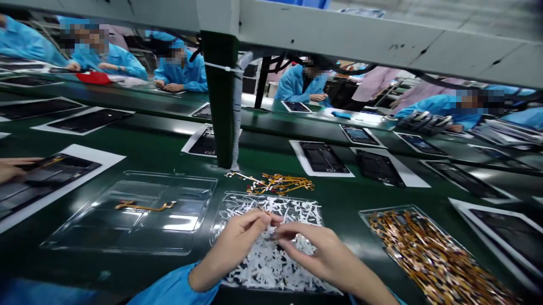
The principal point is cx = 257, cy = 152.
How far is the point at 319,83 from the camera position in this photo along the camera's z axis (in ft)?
3.987

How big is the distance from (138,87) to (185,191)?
1236 mm

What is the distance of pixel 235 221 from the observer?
217mm

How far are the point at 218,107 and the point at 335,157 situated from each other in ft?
1.943

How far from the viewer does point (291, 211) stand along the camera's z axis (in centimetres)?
36.6

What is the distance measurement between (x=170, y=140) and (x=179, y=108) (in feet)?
1.179

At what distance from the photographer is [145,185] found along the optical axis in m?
0.386

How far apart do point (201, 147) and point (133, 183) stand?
257mm

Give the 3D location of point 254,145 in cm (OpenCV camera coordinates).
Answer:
(-1.3, -4.5, 60.6)

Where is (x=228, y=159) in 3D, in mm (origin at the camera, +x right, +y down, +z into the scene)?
(-88, 25, 401)

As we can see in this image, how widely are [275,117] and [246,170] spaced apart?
67.1cm

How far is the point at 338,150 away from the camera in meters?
0.671

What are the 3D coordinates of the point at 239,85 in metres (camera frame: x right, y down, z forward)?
(-0.032, -0.155, 0.229)

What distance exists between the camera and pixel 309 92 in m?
1.257

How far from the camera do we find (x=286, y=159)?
0.550 meters

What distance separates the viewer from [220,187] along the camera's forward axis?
40.2 centimetres

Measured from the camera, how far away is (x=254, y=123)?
1021mm
